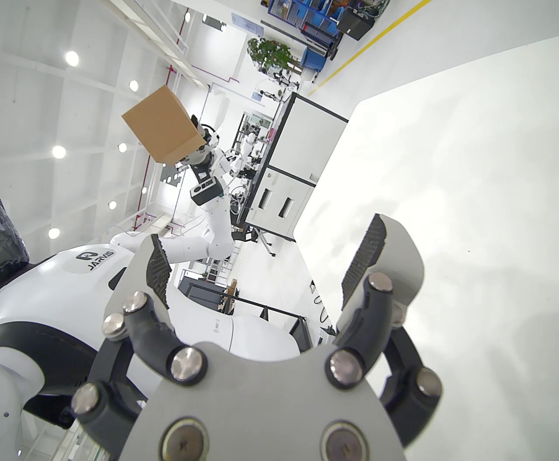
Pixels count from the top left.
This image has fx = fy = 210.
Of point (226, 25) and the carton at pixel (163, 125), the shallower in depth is the carton at pixel (163, 125).
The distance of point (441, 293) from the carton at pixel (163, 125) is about 0.46 meters.
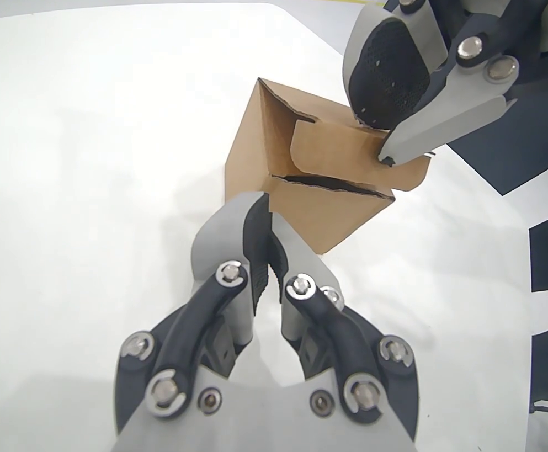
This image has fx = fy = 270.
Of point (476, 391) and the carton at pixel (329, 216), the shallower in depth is the carton at pixel (329, 216).
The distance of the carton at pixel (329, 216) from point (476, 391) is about 0.20 meters.
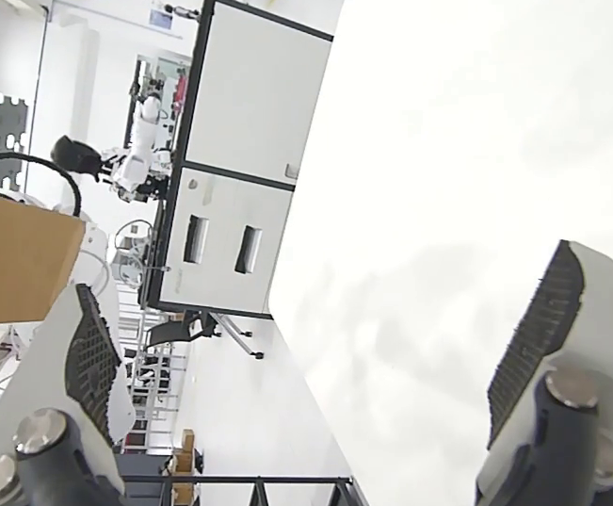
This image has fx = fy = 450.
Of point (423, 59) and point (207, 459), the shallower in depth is point (423, 59).
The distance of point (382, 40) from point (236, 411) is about 3.50 meters.
